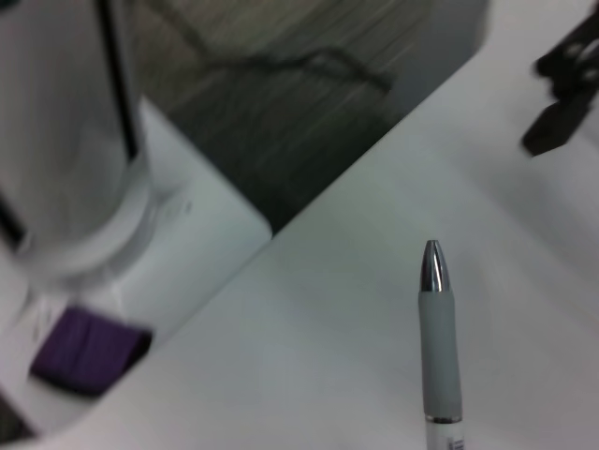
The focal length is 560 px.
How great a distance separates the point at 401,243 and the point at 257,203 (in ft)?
2.638

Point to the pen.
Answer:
[439,347]

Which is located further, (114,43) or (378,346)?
(114,43)

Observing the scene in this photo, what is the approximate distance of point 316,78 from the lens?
1.235m

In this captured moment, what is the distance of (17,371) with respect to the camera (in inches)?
27.58

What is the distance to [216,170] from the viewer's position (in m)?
1.111

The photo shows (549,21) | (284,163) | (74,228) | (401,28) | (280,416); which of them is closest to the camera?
(280,416)

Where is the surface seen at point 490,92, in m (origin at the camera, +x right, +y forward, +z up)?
(0.113, 0.348, 0.082)

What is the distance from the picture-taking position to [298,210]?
1.099 meters

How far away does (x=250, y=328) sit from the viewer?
272mm

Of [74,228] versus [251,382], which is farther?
[74,228]

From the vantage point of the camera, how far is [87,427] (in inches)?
9.69

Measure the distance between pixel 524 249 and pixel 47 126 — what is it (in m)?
0.390

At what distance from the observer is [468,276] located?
300mm

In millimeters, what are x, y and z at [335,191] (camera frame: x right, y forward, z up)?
(16, 306, 19)

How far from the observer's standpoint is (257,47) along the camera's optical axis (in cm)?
124.2

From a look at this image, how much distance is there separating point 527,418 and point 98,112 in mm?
439

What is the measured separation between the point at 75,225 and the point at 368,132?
2.324 feet
